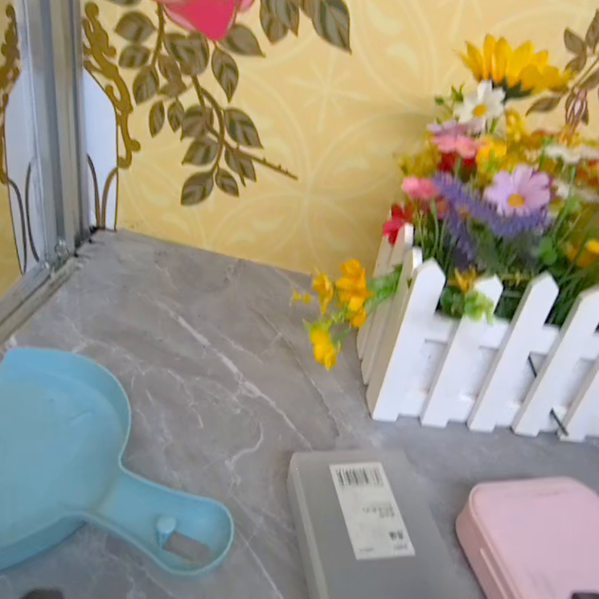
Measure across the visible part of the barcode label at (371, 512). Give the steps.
Physical size: about 5.1 cm
Opposite edges: (357, 463), (385, 558)
Size in the image = sqrt((385 - 357)^2 + (558 - 463)^2) = 99 px
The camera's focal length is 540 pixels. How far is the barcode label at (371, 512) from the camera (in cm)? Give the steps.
Depth = focal length * physical size / size in the image = 540 * 5.1 / 99 = 27.8 cm
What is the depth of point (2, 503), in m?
0.276
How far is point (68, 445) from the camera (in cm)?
31.2
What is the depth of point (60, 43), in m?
0.453
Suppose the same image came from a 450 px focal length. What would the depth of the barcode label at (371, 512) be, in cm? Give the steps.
Depth = focal length * physical size / size in the image = 450 * 5.1 / 99 = 23.2 cm
